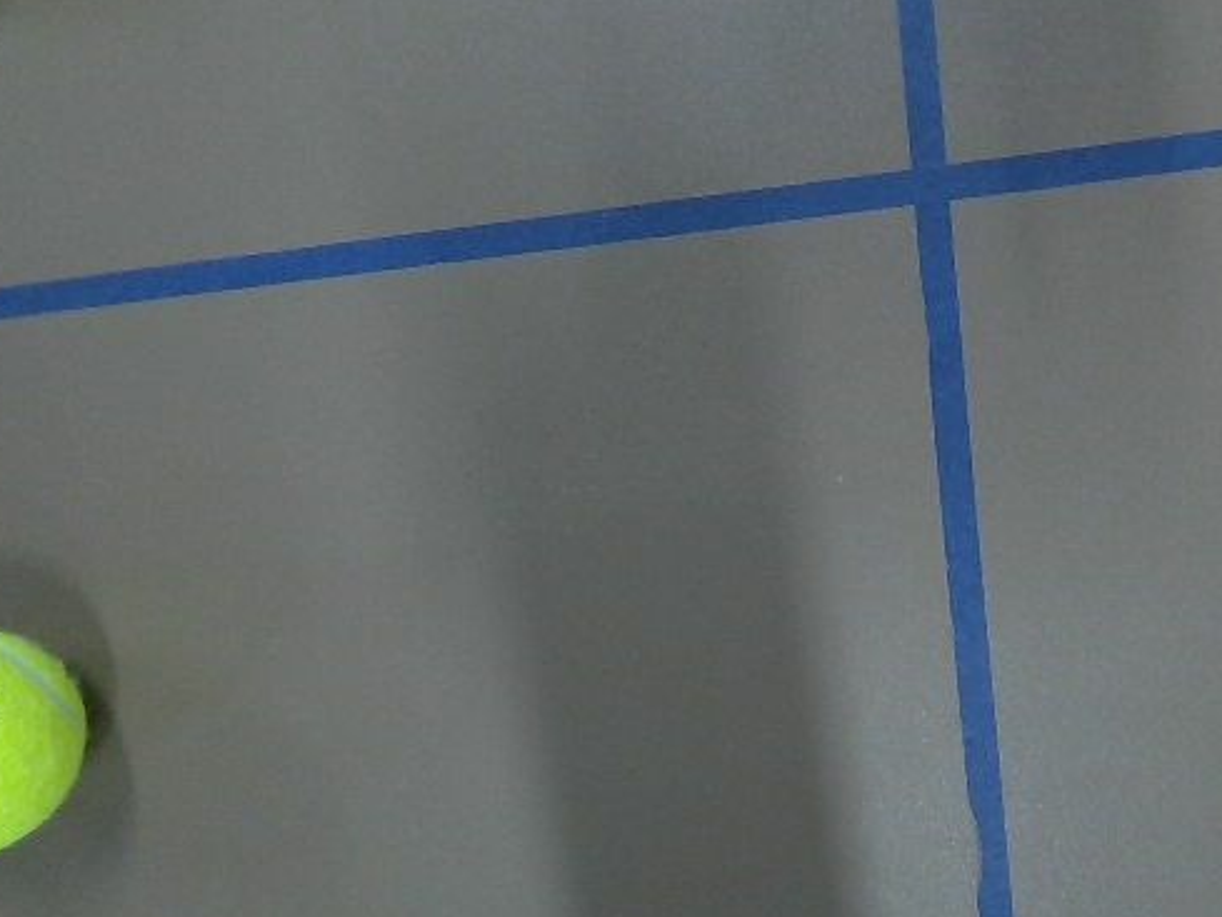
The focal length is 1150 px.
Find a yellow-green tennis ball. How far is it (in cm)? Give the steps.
Position in the image: (21, 695)
Edge pixels: (24, 640), (24, 835)
Apparent size = 835 − 640 = 195 px
Real size ≈ 5.7 cm
Depth = focal length × real size / apparent size = 1150 × 5.7 / 195 = 33.6 cm
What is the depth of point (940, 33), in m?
0.326
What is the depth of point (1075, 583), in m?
0.333
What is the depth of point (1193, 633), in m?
0.330
